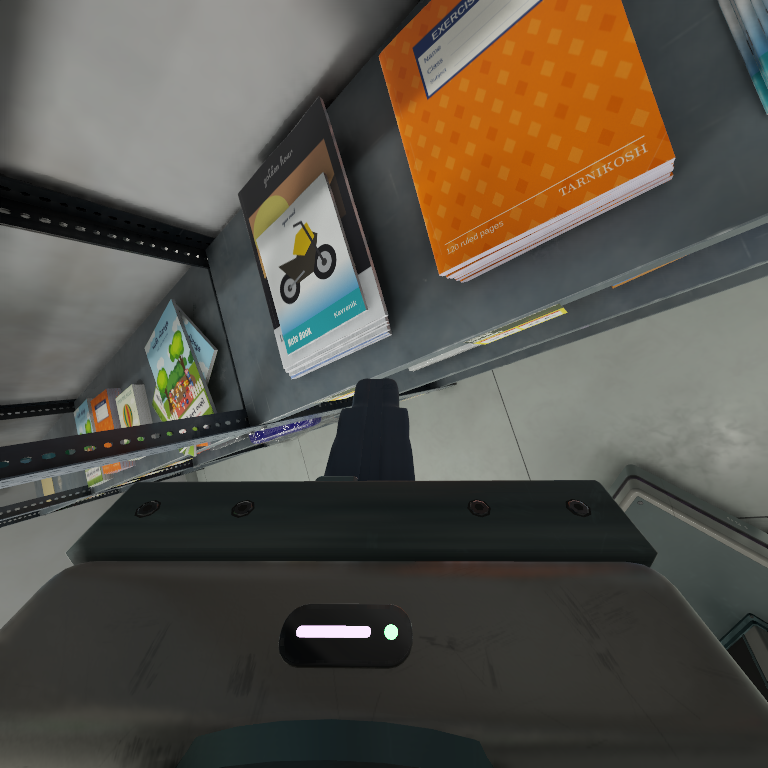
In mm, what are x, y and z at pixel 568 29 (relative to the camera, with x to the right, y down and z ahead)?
(139, -268, 243)

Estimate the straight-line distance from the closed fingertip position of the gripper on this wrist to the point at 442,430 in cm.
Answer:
130.0

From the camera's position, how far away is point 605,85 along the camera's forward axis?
233 mm

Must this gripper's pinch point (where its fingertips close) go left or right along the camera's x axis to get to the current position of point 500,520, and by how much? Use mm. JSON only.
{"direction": "right", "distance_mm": 27}

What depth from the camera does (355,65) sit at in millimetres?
420

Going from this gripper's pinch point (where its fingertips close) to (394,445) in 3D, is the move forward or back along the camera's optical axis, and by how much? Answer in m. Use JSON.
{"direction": "back", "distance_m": 0.055}

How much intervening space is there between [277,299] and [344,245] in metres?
0.142

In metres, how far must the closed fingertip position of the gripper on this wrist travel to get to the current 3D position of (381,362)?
0.271

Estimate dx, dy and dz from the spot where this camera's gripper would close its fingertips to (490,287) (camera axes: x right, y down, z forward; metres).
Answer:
(0.117, -0.109, 0.181)

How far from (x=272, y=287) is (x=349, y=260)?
0.151 m

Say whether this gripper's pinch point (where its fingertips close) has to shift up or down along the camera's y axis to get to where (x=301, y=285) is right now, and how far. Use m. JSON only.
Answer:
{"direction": "up", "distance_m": 0.142}

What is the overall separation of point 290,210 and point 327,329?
17.8cm

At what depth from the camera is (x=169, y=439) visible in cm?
50.6

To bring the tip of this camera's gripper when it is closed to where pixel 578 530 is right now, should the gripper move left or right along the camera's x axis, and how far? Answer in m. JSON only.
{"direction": "right", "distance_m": 0.041}

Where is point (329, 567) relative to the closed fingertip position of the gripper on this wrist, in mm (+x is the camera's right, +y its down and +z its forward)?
(-6, 26, -107)

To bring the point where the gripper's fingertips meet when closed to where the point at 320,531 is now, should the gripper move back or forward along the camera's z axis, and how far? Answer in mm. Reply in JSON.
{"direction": "back", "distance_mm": 100}

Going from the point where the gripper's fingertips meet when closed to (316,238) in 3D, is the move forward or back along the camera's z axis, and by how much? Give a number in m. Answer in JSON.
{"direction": "forward", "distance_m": 0.257}

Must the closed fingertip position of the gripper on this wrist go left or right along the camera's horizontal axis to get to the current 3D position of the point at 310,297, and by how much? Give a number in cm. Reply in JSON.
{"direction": "left", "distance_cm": 9.6}

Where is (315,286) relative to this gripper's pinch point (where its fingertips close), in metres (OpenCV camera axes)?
(-0.088, -0.136, 0.265)

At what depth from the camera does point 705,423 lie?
3.093 ft
